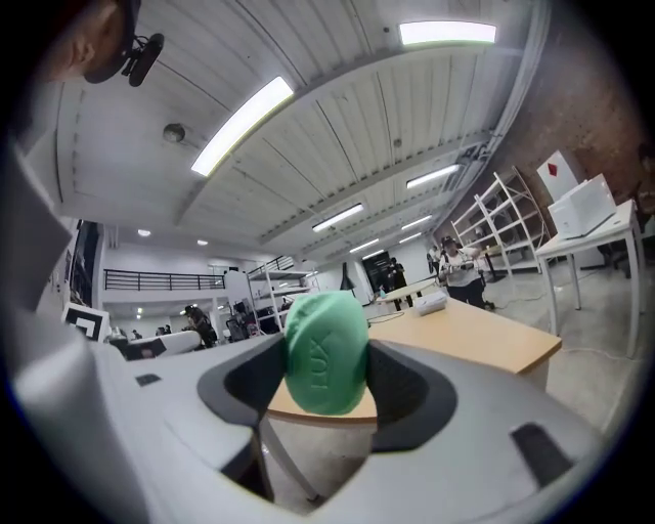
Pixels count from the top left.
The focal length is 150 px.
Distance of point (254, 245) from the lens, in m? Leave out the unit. 3.607
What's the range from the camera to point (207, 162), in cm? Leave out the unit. 113.2
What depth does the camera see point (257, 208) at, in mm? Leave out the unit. 2685
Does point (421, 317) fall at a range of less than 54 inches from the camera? yep
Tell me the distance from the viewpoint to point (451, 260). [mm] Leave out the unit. 1910
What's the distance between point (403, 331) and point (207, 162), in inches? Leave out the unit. 82.7
